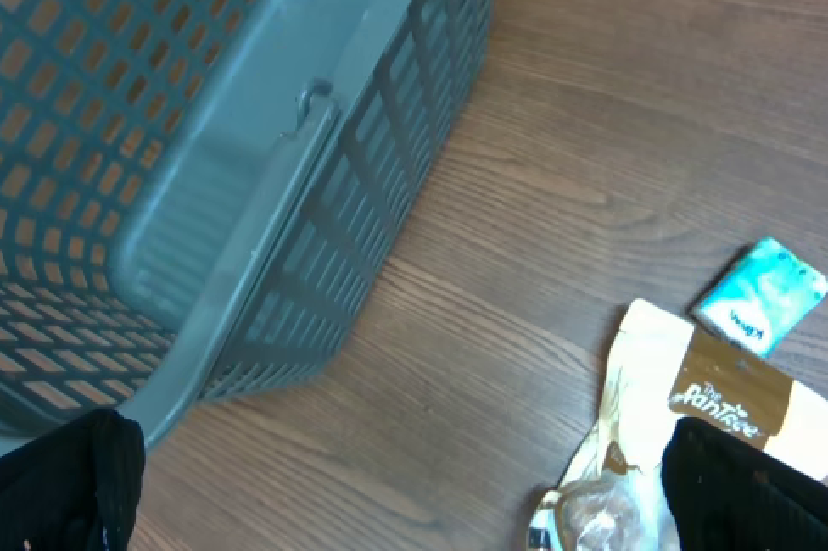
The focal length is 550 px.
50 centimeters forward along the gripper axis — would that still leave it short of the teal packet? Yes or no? no
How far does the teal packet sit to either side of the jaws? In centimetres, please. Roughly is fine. 26 centimeters to the right
